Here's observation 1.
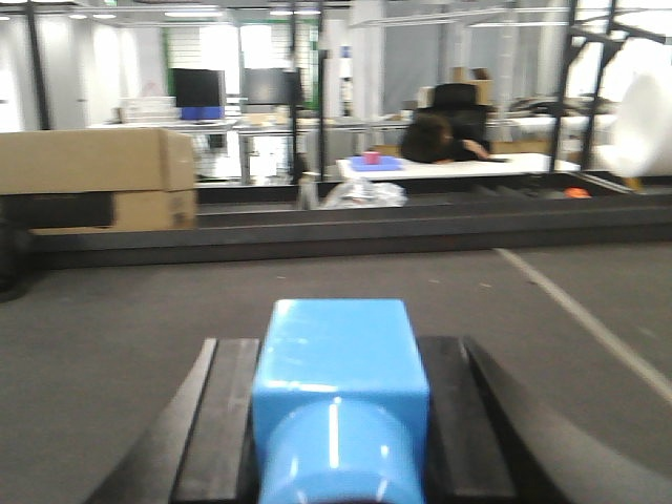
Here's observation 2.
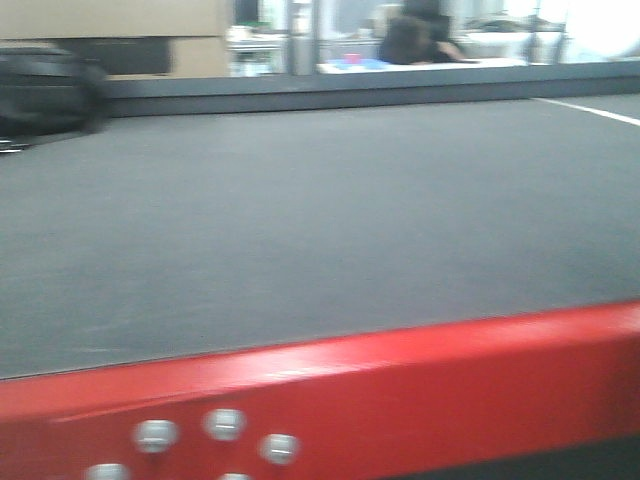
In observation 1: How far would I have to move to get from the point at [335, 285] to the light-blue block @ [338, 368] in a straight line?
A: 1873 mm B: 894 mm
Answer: B
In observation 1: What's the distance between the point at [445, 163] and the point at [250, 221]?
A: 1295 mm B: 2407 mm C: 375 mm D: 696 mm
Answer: A
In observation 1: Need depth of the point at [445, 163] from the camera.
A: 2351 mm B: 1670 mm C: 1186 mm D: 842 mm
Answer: A
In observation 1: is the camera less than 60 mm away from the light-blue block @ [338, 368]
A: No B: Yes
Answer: A
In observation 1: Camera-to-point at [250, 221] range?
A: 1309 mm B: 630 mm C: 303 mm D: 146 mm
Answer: A
